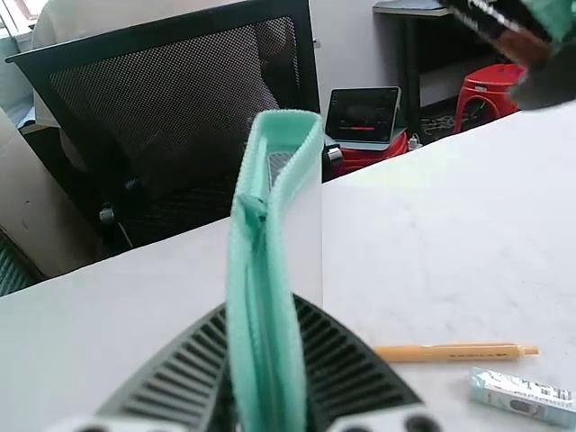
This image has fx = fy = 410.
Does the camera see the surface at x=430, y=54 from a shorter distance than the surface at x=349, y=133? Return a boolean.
False
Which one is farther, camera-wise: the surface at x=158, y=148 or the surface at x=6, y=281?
surface at x=6, y=281
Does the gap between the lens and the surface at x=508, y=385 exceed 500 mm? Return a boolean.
False
